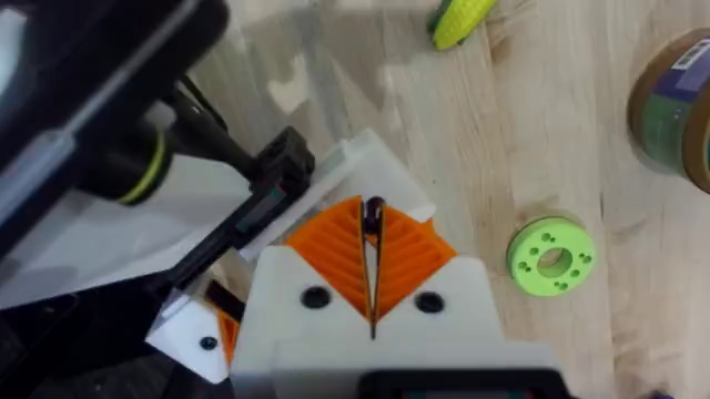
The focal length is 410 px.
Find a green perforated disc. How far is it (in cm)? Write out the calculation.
Pixel: (550, 248)
Opposite edges: (513, 275), (589, 237)
Size in the image = √((589 − 513)² + (275 − 237)²) = 85 px
Actual size ≈ 8.6 cm
Depth = focal length × actual size ÷ size in the image = 410 × 8.6 ÷ 85 = 41.5 cm
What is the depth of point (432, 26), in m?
0.352
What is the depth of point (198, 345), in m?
0.236
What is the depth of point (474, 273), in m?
0.119
